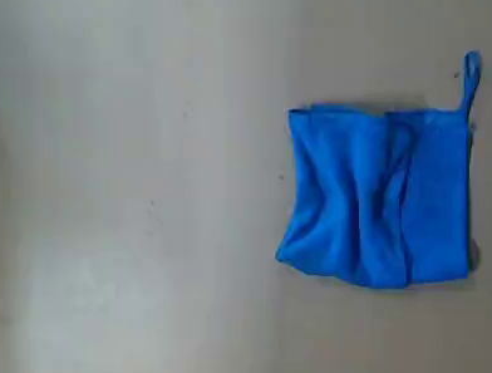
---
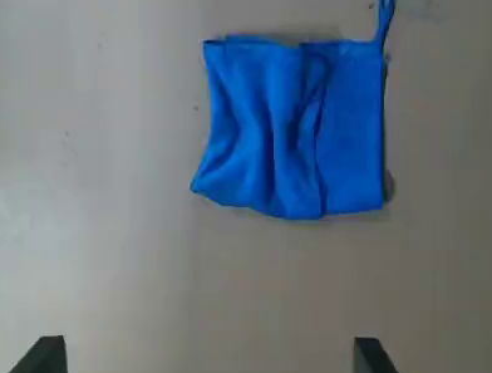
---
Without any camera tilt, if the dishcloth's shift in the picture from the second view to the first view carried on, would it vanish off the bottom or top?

bottom

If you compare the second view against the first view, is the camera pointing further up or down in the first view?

up

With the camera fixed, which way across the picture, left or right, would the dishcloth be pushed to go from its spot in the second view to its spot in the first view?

right

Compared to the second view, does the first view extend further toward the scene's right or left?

left

